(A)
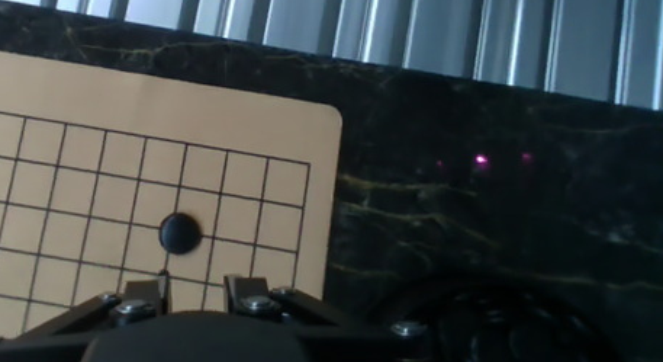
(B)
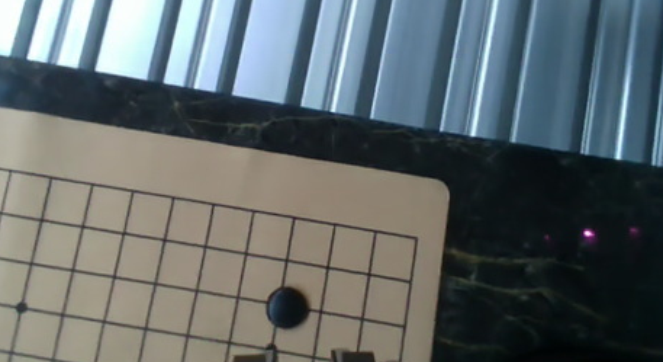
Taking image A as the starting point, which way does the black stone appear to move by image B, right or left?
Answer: right
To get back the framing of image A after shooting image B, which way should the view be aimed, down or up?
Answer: down
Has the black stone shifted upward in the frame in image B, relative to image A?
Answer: no
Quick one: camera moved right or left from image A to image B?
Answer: left
